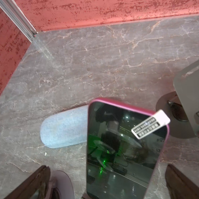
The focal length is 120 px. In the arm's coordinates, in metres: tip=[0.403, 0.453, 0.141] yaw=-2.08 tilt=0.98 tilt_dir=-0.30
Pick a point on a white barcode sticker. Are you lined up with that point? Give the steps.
White barcode sticker: pixel (151, 124)
Spot straight below the gripper: (115, 172)
Error right in the picture ≈ 0.041 m
Error up in the picture ≈ 0.032 m
Picture right, in the arm's axes = (cos(yaw), sin(yaw)) = (cos(-2.08), sin(-2.08)) = (-0.487, -0.873)
Picture up, in the arm's axes = (-sin(yaw), cos(yaw)) = (0.873, -0.487)
Move = error right · picture right + error up · picture up = 0.041 · (-0.487, -0.873) + 0.032 · (0.873, -0.487) = (0.008, -0.051) m
Goal = tip + move = (0.403, 0.453) + (0.008, -0.051) = (0.411, 0.402) m
Length of the move = √(0.008² + (-0.051)²) = 0.052 m
Lined up (within 0.02 m)? 0.052 ≥ 0.02, so no
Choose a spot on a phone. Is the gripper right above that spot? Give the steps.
Phone: pixel (122, 153)
Spot straight below the gripper: (115, 172)
Error right in the picture ≈ 0.012 m
Error up in the picture ≈ 0.015 m
Picture right, in the arm's axes = (cos(yaw), sin(yaw)) = (cos(-2.08), sin(-2.08)) = (-0.487, -0.873)
Picture up, in the arm's axes = (-sin(yaw), cos(yaw)) = (0.873, -0.487)
Move = error right · picture right + error up · picture up = 0.012 · (-0.487, -0.873) + 0.015 · (0.873, -0.487) = (0.007, -0.018) m
Goal = tip + move = (0.403, 0.453) + (0.007, -0.018) = (0.410, 0.435) m
Length of the move = √(0.007² + (-0.018)²) = 0.019 m
Lined up (within 0.02 m)? 0.019 < 0.02, so yes
